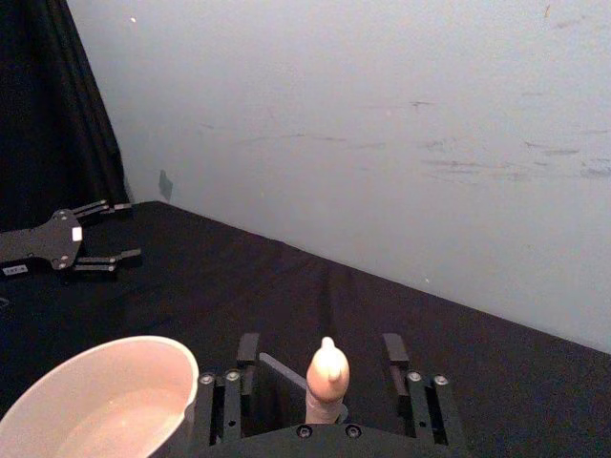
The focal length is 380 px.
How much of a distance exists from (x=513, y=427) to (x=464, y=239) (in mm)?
182

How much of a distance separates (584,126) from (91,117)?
0.964 m

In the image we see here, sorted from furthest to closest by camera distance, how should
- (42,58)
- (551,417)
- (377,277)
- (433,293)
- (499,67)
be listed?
(42,58) > (377,277) > (433,293) > (499,67) > (551,417)

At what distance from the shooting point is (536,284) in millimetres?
366

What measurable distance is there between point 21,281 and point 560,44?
73.8 centimetres

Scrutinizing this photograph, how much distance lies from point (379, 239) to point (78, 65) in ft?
2.690

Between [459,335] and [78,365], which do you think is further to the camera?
[459,335]

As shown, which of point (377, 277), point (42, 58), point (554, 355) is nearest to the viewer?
point (554, 355)

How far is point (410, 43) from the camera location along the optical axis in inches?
14.22

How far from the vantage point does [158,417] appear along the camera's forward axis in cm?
30.7

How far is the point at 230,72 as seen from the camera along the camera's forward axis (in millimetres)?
555

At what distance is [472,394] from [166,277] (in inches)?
16.70

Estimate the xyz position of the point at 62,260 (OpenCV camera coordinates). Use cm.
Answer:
(-22.6, 2.9, 35.0)

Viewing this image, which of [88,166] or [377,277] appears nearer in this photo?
[377,277]

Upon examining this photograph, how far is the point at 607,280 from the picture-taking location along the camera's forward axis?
322 mm

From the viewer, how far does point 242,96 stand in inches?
21.89

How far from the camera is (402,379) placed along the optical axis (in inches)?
5.48

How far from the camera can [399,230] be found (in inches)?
17.87

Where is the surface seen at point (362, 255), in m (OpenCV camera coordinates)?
(0.080, 0.035, 0.511)

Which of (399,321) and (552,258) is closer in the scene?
(552,258)

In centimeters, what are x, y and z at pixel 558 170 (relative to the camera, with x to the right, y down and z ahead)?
(21.7, -5.0, 31.7)

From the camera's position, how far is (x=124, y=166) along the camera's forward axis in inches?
37.89

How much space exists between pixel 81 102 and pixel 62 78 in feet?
0.195
